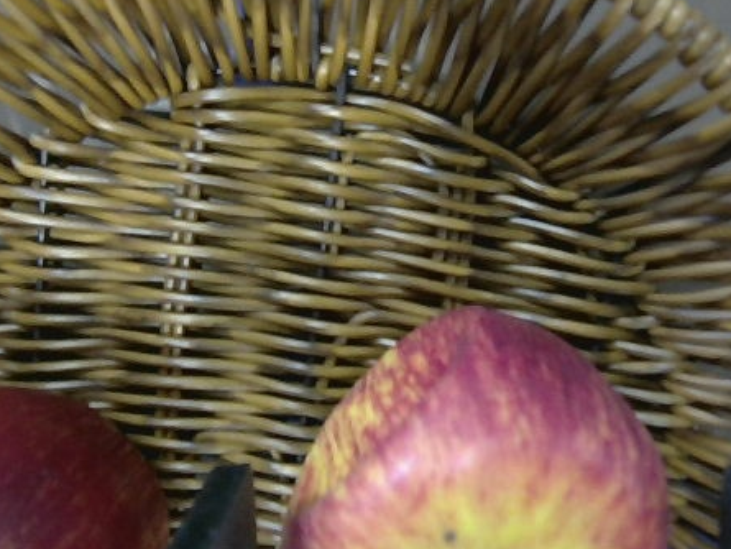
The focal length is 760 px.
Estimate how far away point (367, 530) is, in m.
0.120
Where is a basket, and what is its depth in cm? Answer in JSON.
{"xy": [224, 120], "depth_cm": 16.3}
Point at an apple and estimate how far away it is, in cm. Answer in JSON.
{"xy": [482, 484], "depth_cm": 11.6}
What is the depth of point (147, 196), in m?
0.167
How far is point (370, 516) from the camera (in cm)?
12.0
